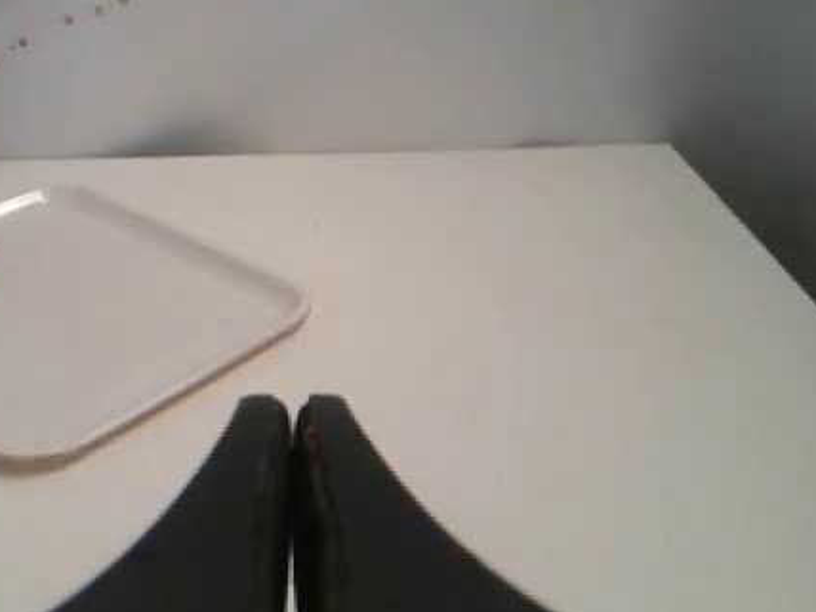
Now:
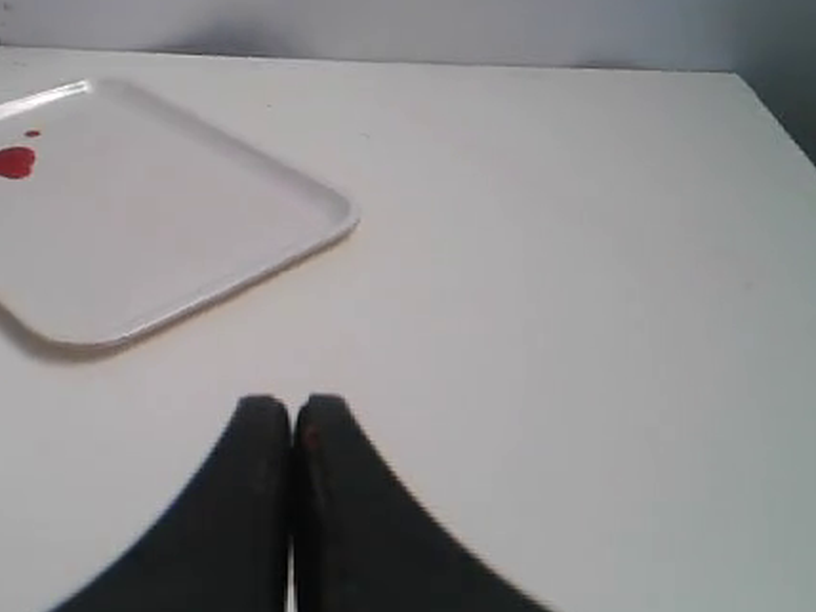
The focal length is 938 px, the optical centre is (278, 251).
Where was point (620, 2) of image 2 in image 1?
[551, 84]
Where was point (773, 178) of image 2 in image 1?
[709, 243]
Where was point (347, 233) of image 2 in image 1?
[300, 323]
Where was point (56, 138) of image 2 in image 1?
[10, 249]
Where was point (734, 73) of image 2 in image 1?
[667, 143]
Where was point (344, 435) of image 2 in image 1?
on the gripper
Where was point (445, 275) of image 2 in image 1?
[396, 360]
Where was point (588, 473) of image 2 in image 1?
[543, 552]
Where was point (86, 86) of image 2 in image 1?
[39, 196]
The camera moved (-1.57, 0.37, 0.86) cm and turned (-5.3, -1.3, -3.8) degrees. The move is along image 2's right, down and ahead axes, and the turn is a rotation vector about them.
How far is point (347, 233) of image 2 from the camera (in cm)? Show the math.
In image 1: (300, 323)
Lens distortion: small
Corrected for the turn = (300, 323) rotated by (5.3, 1.3, 3.8) degrees = (319, 238)
Disparity in x = 319 - 347 = -28 px
Pixels from centre = 319 - 278 = 41 px
Depth = (focal length · move right - pixels from centre · move ahead) / disparity = (938 · (-1.57) - 41 · 0.86) / (-28) = (-1472.66 - 35.26) / (-28) = -1507.92 / (-28) = 53.9 cm
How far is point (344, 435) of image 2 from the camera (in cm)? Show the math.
In image 1: it moves with the camera, so can't triangulate
Depth by eye ≈ 10.5 cm
